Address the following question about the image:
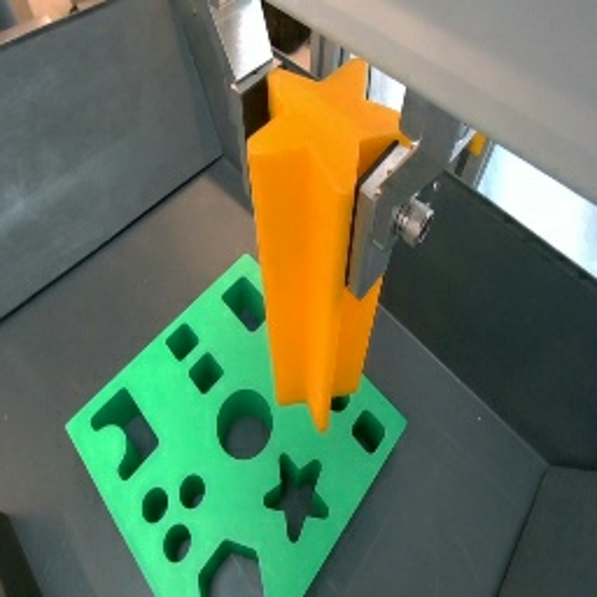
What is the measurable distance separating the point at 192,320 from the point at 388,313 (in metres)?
0.24

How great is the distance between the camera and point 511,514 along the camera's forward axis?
0.36 metres

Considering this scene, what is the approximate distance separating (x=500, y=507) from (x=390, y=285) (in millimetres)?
208

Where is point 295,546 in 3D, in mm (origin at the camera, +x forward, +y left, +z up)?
(294, -3, -152)

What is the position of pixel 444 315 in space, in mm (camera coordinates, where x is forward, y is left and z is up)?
(403, -169, -15)

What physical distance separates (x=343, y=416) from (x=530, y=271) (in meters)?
0.19

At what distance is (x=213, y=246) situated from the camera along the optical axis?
0.50 meters

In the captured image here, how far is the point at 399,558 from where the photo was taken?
339 mm

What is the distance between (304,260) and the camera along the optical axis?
5.76 inches

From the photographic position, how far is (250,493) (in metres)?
0.31

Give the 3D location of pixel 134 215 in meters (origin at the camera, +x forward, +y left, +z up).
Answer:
(0.514, 0.224, 0.088)

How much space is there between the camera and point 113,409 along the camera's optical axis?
1.164ft

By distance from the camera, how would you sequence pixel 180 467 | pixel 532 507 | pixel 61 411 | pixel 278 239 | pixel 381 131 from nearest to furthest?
pixel 381 131
pixel 278 239
pixel 180 467
pixel 532 507
pixel 61 411

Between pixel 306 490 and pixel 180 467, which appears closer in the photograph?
pixel 180 467

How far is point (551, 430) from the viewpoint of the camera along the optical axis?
367mm

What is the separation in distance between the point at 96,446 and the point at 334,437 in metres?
0.22

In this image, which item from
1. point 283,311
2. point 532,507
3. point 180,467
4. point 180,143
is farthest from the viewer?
point 180,143

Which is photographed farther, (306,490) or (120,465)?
(306,490)

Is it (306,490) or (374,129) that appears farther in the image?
(306,490)

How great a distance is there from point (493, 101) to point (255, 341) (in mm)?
329

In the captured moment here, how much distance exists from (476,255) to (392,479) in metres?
0.19

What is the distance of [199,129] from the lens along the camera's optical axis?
563 millimetres

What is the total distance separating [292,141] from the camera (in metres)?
0.12
